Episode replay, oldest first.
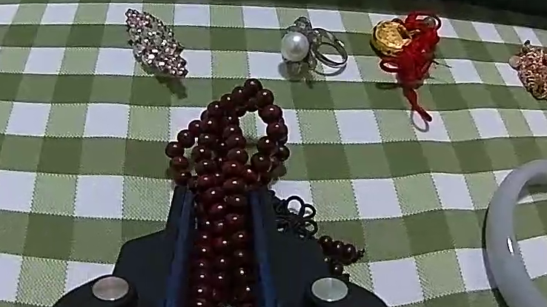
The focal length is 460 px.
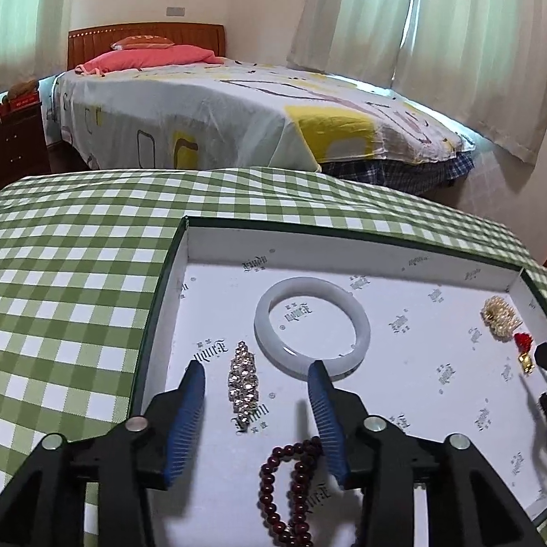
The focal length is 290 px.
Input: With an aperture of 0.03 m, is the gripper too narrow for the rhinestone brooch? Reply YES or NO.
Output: NO
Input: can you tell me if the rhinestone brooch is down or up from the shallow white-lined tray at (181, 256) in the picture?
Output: down
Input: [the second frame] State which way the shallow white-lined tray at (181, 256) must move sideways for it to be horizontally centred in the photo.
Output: right
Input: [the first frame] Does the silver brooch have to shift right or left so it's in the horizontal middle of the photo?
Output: right
